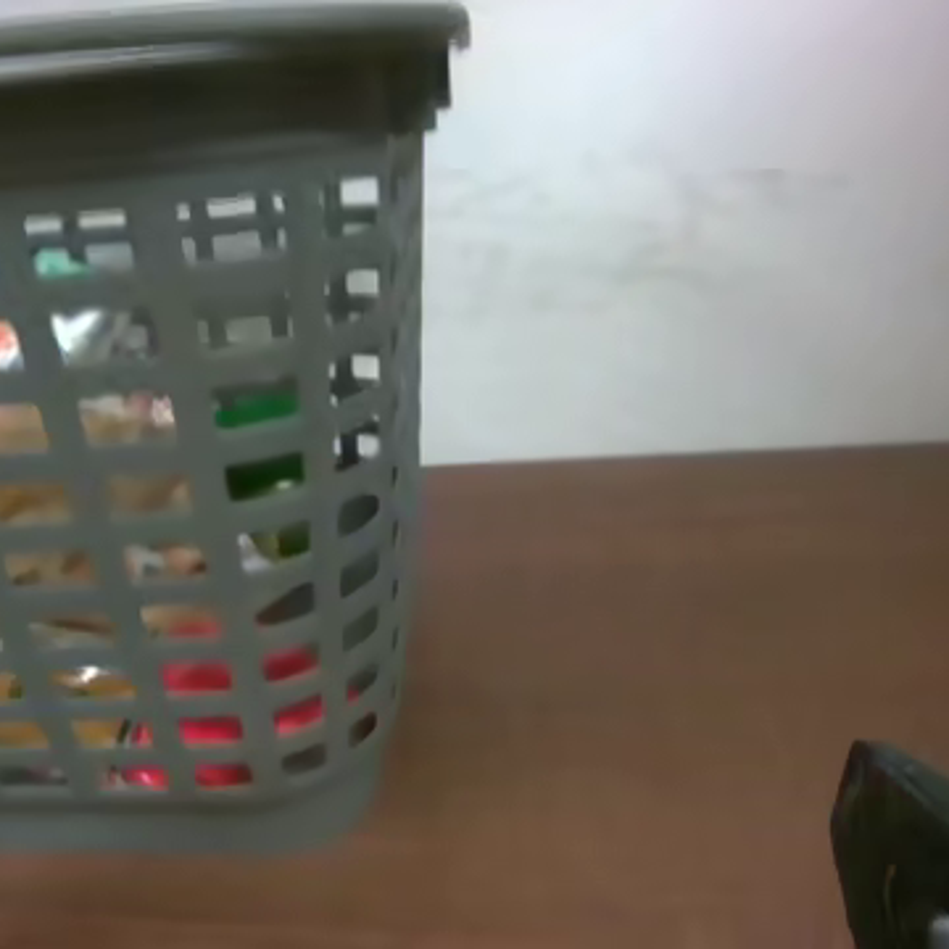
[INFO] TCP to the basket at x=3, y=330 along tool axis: 0.146 m
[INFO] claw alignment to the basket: left 0.104 m and up 0.012 m
